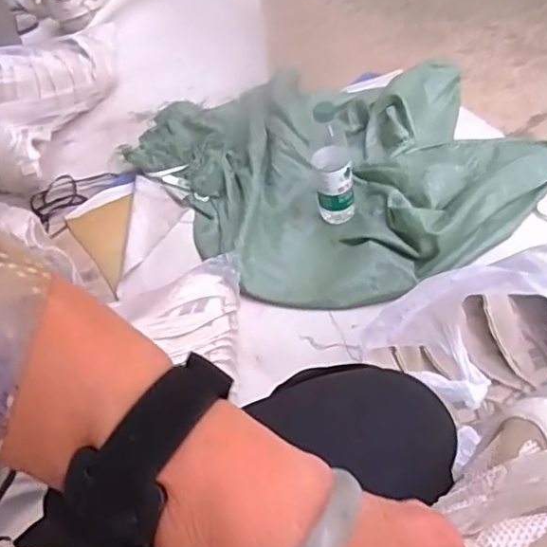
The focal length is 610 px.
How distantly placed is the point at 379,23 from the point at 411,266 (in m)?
0.799

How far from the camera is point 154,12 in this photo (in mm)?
1621

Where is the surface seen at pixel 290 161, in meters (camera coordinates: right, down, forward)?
(0.032, -0.207, 1.139)

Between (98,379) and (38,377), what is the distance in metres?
0.019

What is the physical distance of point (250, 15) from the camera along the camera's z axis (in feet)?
5.207

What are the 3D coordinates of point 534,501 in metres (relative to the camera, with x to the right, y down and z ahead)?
(0.143, 0.125, 0.329)

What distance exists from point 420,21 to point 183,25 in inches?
23.44

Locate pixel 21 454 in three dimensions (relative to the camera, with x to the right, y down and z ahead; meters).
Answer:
(-0.088, 0.063, 0.213)

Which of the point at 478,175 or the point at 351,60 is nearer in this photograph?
the point at 478,175

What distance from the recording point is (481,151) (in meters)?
1.103

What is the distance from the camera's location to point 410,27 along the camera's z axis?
1442 mm

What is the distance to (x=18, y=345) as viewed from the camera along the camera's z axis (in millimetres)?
208

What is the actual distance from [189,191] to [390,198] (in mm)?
390

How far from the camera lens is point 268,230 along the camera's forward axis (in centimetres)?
107.1

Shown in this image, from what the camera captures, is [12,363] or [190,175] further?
[190,175]

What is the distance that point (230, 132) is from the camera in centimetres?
119.8

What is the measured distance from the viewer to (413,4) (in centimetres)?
149.1

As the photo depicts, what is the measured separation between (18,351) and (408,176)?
34.98 inches

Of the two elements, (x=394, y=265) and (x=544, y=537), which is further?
(x=394, y=265)

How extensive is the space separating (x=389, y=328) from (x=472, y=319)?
0.406 ft

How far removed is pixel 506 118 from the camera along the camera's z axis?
47.10 inches

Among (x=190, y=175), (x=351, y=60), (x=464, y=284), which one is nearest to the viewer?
(x=464, y=284)

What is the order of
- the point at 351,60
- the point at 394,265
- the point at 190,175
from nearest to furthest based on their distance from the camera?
the point at 394,265, the point at 190,175, the point at 351,60
